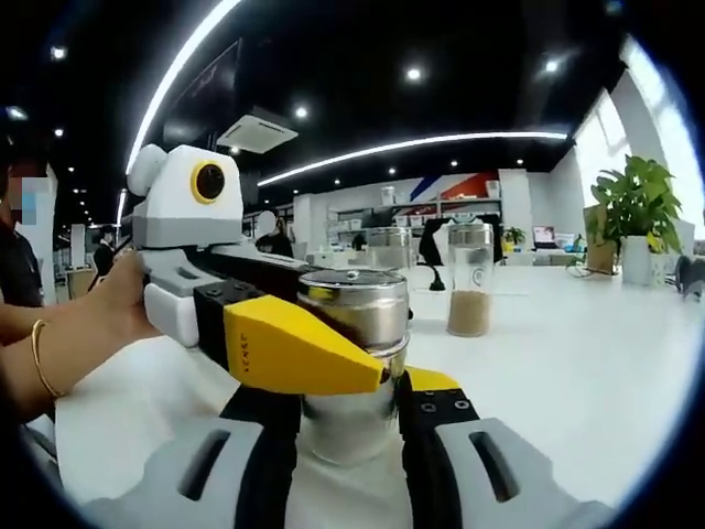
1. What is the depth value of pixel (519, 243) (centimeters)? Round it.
244
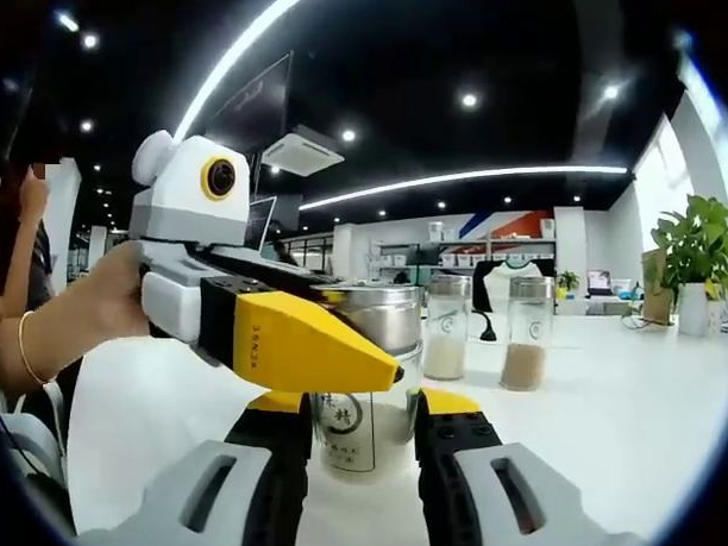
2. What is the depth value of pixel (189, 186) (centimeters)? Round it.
10
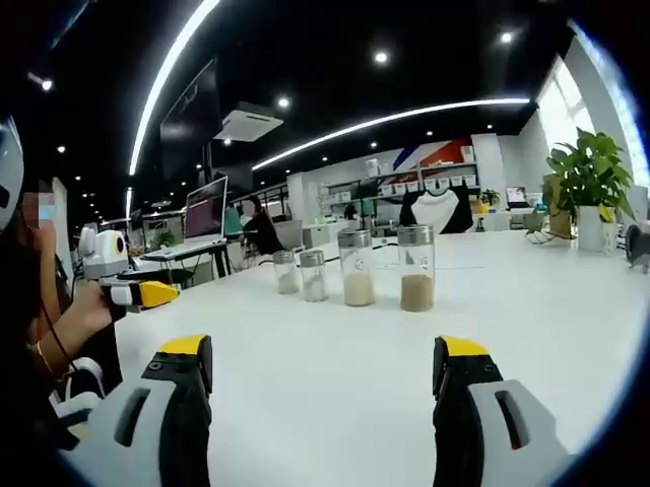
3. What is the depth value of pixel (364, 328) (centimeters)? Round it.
26
